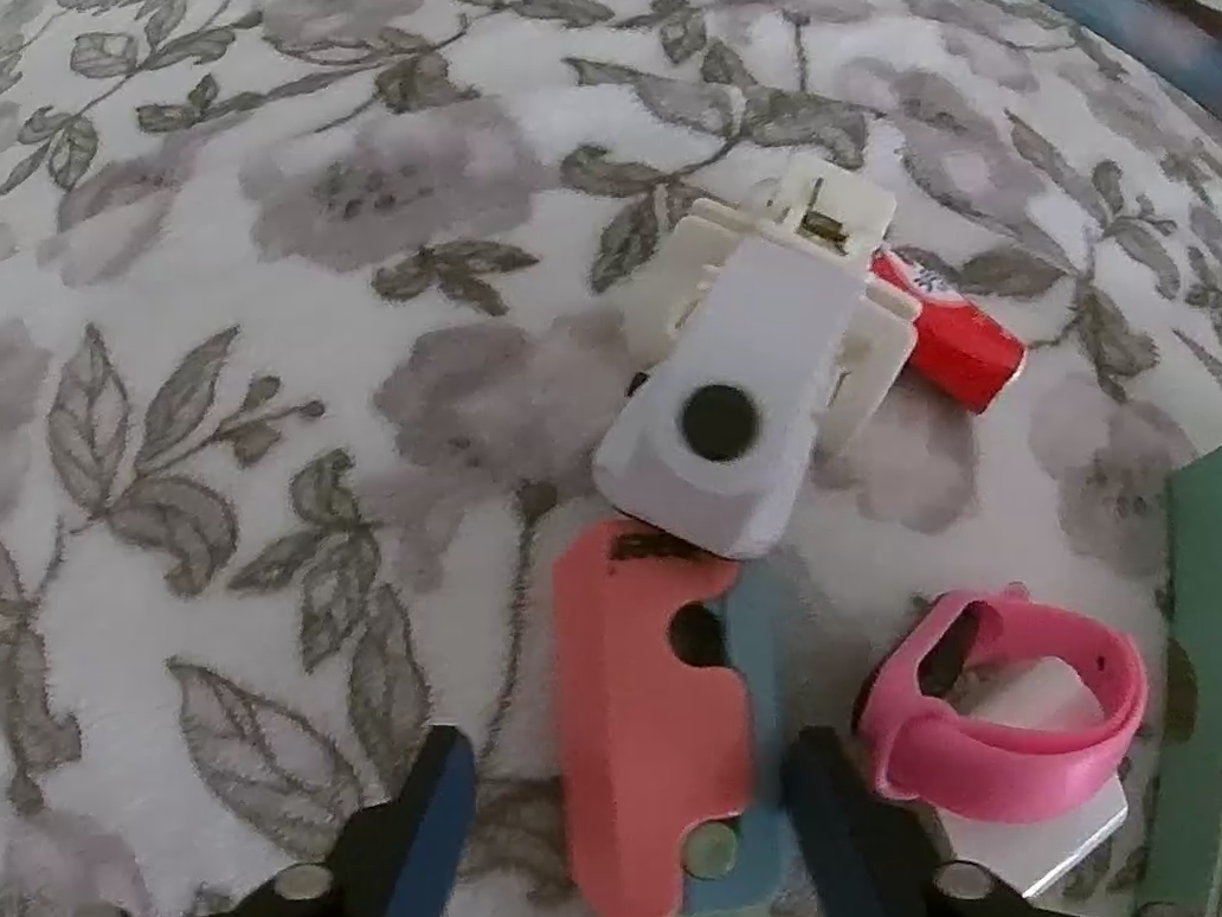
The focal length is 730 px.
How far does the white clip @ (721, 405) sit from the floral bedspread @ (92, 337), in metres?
About 0.160 metres.
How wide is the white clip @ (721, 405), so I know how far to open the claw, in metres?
About 0.055 metres.
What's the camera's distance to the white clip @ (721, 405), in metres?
About 0.106 metres.
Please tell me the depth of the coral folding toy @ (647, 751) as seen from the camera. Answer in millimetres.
About 117 millimetres.
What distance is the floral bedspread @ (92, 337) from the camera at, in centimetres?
About 14.5 centimetres.
